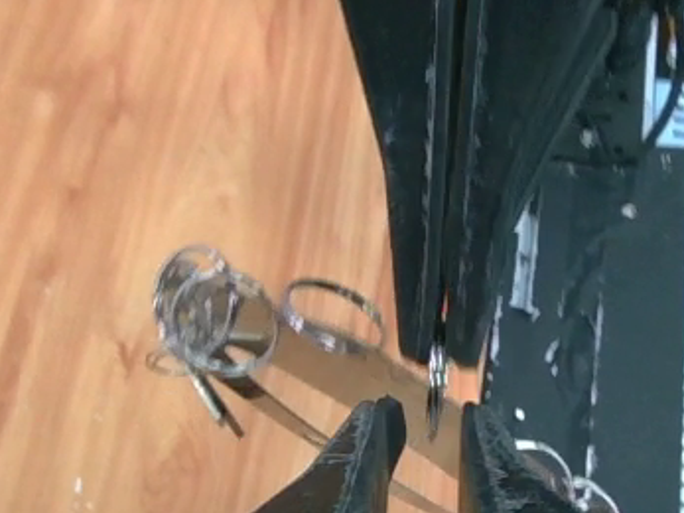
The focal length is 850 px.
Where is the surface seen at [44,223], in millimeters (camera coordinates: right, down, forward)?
(-175, -18, 530)

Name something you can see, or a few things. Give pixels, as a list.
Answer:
- small silver ring [436, 381]

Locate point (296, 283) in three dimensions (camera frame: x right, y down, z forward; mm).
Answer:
(-25, 16, 502)

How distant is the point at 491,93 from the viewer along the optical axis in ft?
0.409

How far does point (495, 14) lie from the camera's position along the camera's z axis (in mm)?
118

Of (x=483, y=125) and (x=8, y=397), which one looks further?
(x=8, y=397)

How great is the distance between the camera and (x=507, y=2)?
0.117 metres

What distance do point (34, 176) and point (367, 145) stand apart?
8.01 inches

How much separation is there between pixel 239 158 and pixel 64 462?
0.207 meters

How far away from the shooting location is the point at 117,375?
19.40 inches

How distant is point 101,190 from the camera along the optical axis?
0.539m

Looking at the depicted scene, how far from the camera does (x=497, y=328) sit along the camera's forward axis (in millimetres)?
499

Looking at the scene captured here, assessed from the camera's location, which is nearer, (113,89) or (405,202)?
(405,202)

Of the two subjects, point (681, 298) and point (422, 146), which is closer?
point (422, 146)

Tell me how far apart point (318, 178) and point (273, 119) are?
51 millimetres

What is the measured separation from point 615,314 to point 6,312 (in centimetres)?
35.6

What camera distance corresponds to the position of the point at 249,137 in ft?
1.811

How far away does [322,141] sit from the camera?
0.551 metres
